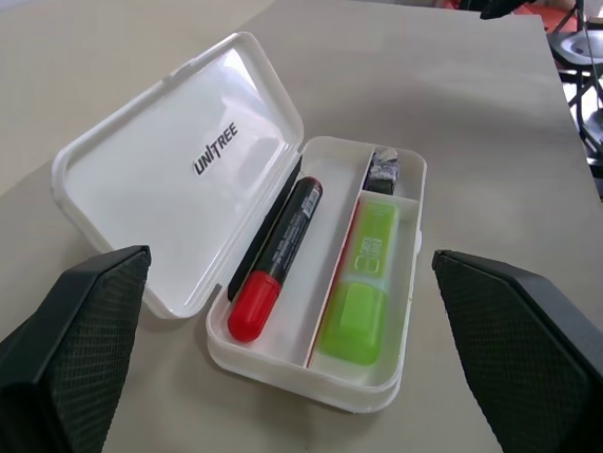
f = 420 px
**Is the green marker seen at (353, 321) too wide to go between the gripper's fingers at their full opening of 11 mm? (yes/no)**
Yes.

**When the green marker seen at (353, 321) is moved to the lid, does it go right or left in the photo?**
left

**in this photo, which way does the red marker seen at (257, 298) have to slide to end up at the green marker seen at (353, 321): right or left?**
right

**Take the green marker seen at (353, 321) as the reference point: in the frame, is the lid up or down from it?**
up

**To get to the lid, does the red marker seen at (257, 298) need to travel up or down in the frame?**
up

